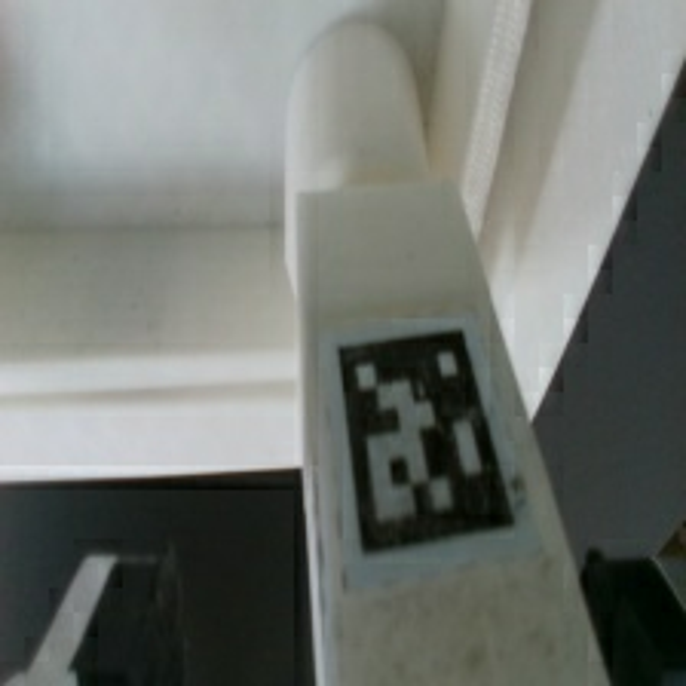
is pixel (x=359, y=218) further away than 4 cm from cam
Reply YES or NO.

YES

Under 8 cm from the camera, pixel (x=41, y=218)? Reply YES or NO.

NO

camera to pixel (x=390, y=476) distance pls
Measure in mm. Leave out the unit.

69

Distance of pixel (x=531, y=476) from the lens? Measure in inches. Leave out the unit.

2.7

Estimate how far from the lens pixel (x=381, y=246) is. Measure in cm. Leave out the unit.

8.7

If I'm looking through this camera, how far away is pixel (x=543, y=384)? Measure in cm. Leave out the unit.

13.6

